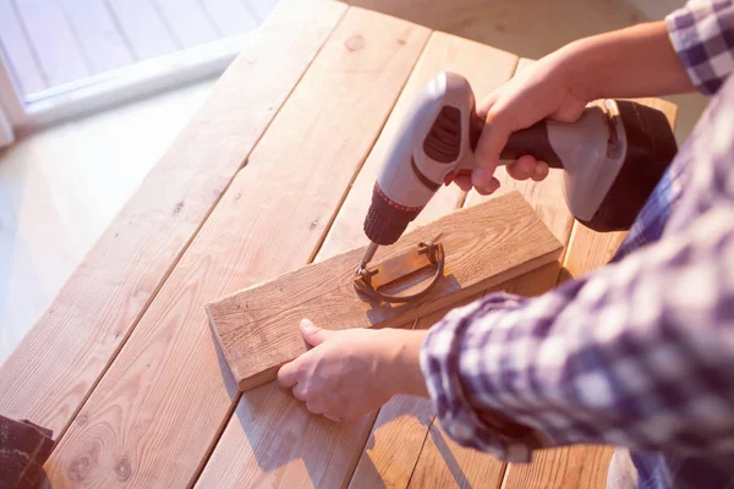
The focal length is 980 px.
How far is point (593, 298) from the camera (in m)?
0.598
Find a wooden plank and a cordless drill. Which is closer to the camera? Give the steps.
Wooden plank: at (339, 303), depth ≈ 104.7 cm
Cordless drill: at (575, 148), depth ≈ 90.4 cm
Compare the depths: 90.4 < 104.7
Answer: cordless drill
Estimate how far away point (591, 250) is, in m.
1.144
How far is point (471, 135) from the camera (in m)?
0.893
